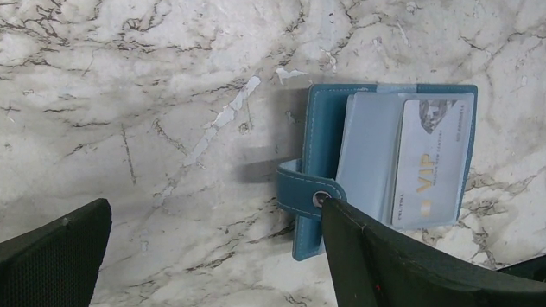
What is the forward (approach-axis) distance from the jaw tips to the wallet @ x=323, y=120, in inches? 2.7 in.
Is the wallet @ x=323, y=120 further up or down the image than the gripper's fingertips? The wallet @ x=323, y=120 is further up in the image.
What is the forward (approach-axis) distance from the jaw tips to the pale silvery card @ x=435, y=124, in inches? 3.7 in.
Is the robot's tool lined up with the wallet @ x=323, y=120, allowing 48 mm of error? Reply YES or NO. NO
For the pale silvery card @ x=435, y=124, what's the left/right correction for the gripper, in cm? 14.2 cm to the right or so.
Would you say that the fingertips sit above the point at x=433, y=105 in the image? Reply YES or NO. NO.
